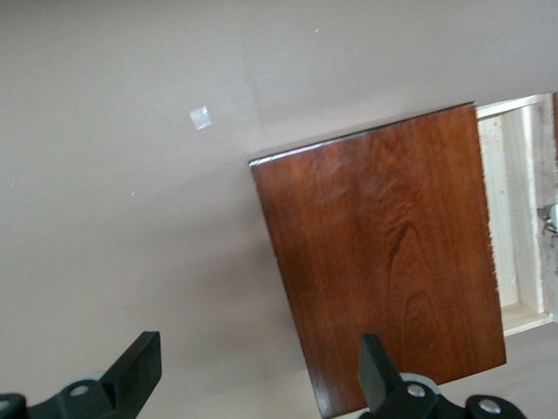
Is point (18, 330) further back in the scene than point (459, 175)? Yes.
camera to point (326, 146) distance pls 14.2 inches.
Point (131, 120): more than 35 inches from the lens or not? No.
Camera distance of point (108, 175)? 21.4 inches.
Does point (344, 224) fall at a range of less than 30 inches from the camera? Yes.
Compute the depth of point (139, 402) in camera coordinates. 5.1 inches.
